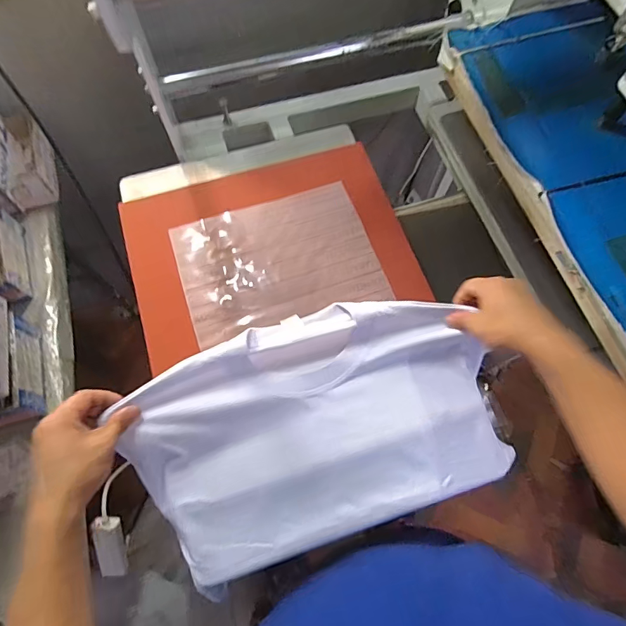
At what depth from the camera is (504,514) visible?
1.312 metres

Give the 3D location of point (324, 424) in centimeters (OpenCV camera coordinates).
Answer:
(1.5, 14.1, 51.6)

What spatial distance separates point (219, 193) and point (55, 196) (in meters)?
0.361

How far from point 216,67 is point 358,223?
45.7cm

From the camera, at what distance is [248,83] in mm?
829

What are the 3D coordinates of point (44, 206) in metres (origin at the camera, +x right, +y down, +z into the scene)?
(-0.506, -0.201, 0.771)

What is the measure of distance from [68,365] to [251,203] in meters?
0.416

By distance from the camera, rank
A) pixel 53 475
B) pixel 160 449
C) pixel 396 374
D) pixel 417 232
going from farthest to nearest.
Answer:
1. pixel 417 232
2. pixel 396 374
3. pixel 160 449
4. pixel 53 475

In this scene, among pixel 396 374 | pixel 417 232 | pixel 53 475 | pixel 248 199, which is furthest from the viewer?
pixel 417 232

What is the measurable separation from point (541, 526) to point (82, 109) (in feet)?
5.445

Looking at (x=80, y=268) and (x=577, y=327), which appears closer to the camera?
(x=577, y=327)

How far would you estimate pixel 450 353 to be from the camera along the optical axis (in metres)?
0.539

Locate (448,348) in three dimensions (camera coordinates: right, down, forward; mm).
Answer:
(179, 46, 539)

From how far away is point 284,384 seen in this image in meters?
0.514

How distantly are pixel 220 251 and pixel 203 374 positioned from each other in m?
0.210

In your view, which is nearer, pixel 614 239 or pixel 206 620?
pixel 614 239

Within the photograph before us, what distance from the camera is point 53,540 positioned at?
0.353m

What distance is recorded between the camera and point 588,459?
0.383 meters

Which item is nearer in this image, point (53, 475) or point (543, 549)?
point (53, 475)

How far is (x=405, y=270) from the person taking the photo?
594 mm

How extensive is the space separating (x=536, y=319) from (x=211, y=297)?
408mm

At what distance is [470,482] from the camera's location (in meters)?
0.505

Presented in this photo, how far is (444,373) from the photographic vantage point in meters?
0.536
